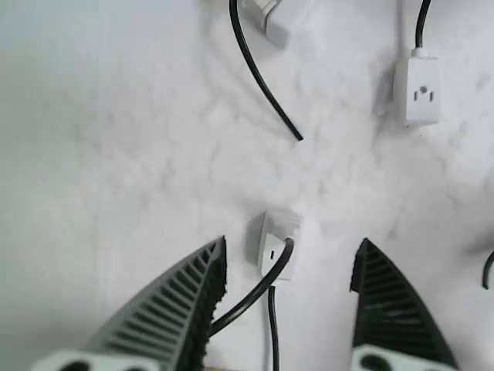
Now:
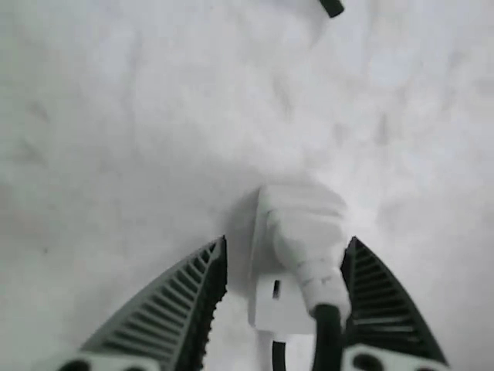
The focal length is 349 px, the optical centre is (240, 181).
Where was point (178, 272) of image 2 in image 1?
on the gripper
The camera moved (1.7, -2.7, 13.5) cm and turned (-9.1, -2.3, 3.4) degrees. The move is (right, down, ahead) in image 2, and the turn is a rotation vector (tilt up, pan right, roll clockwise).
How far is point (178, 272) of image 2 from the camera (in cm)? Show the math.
In image 1: it moves with the camera, so can't triangulate
Depth by eye: about 10.7 cm
